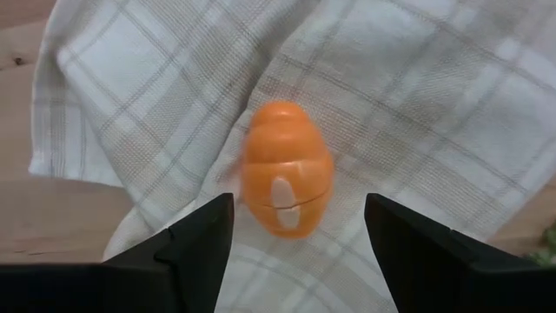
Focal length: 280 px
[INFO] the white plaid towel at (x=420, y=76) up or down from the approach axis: up
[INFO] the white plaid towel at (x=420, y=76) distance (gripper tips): 7.7cm
